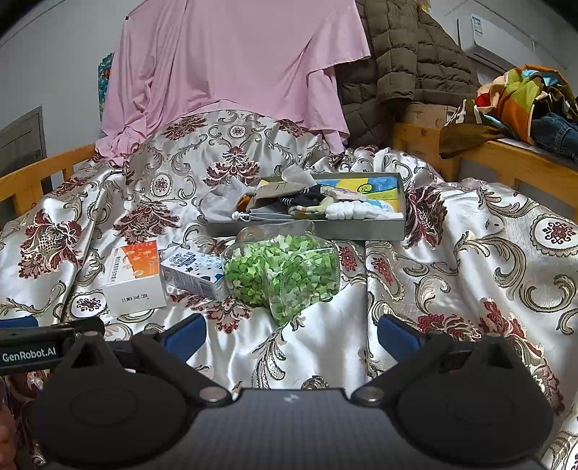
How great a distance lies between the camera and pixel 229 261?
1.072 ft

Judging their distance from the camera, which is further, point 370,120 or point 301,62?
point 301,62

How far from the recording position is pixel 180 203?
62.8 centimetres

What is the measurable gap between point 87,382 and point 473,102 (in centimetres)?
69.1

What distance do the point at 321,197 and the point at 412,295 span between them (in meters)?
0.24

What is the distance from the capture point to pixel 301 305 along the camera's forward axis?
0.961 ft

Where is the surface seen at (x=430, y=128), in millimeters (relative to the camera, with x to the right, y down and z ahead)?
(365, -321, 585)

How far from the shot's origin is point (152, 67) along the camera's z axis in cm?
91.7

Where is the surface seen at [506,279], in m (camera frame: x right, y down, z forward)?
(0.257, 0.035, 0.243)

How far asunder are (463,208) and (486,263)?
98 mm

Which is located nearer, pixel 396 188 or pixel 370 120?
pixel 396 188

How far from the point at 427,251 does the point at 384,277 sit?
13.0 cm

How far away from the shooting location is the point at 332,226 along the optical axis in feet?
1.29

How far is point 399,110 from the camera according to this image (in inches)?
29.12

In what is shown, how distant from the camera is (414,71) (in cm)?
60.9

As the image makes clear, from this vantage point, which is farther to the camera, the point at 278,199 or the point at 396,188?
the point at 396,188

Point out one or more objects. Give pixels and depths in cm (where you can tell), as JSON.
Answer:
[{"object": "grey drawstring pouch", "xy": [224, 204], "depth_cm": 43.6}, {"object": "small blue-and-white carton", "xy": [193, 273], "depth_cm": 33.4}, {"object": "grey tray", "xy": [314, 229]}, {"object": "orange-and-white box", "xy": [136, 278], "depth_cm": 26.8}, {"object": "pink sheet", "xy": [231, 69], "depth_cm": 96.8}, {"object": "brown quilted coat", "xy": [401, 62], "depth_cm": 60.4}]

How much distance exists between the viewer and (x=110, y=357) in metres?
0.06
